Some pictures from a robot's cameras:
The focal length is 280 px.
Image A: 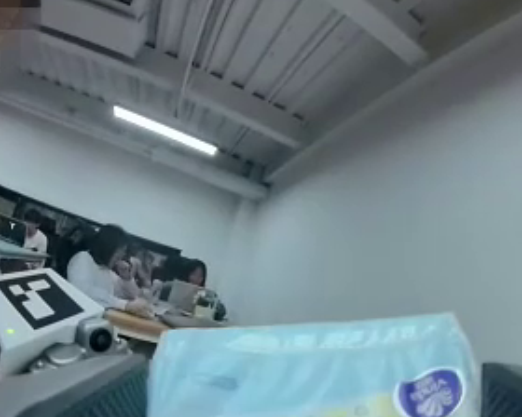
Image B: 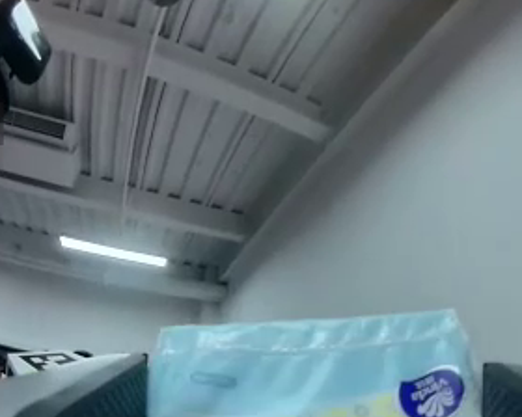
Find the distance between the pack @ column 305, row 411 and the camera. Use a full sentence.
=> The pack @ column 305, row 411 sits 0.07 m from the camera.
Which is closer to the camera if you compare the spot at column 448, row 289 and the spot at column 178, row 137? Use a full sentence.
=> Checking the spot at column 448, row 289 against the spot at column 178, row 137, the one with less depth is the spot at column 448, row 289.
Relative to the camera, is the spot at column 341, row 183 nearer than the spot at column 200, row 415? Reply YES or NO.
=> NO.
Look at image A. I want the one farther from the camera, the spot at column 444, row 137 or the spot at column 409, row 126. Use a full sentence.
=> Measured from the camera, the farther of the spot at column 444, row 137 and the spot at column 409, row 126 is the spot at column 409, row 126.
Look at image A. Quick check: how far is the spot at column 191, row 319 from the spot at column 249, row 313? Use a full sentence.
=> The segment joining the spot at column 191, row 319 and the spot at column 249, row 313 has a length of 1.87 m.
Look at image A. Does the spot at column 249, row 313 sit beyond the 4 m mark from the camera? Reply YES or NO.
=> NO.
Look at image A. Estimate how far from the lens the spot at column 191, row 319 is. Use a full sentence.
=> From the lens, the spot at column 191, row 319 is about 1.34 m away.
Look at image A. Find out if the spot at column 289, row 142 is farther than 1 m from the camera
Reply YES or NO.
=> YES.
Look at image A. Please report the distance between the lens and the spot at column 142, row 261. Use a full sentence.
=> The z-distance from the camera to the spot at column 142, row 261 is 3.27 m.
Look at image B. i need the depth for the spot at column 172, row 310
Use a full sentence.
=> The spot at column 172, row 310 has a depth from the camera of 4.25 m.
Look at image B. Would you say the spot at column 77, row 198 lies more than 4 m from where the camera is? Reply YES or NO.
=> NO.
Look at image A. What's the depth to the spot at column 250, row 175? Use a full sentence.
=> The spot at column 250, row 175 appears at a camera distance of 4.49 m.
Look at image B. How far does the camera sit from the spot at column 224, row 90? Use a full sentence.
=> The spot at column 224, row 90 appears at a camera distance of 1.90 m.
